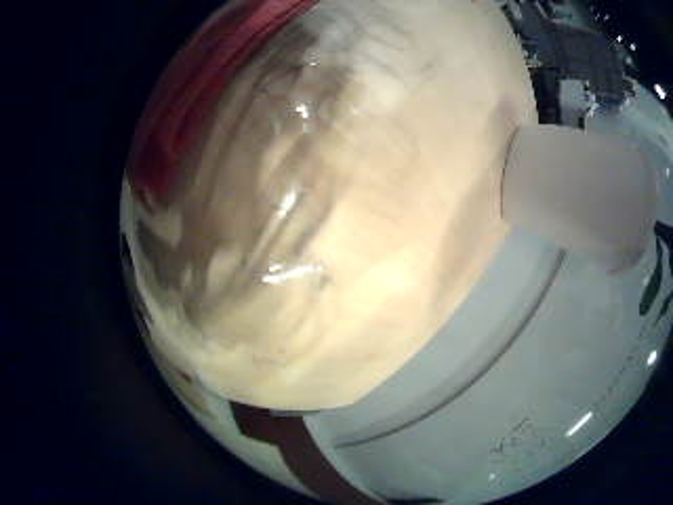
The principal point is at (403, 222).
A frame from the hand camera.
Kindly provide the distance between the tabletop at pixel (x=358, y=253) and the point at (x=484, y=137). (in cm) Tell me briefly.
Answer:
Somewhere around 15.6cm.
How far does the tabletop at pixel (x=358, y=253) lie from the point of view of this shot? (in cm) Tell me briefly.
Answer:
Close to 10.2cm.
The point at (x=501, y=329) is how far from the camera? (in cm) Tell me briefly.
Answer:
Looks like 49.8cm.
